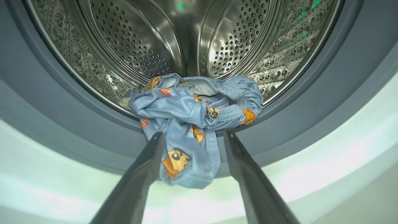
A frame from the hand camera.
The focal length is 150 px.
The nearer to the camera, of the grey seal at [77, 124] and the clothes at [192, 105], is the grey seal.
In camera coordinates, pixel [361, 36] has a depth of 12.5 centimeters.
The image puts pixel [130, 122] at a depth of 18.1 centimeters.
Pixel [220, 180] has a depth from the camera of 17.2 centimeters.
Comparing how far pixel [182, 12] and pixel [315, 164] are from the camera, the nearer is pixel [315, 164].
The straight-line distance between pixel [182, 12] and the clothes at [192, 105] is 27.5 centimeters.
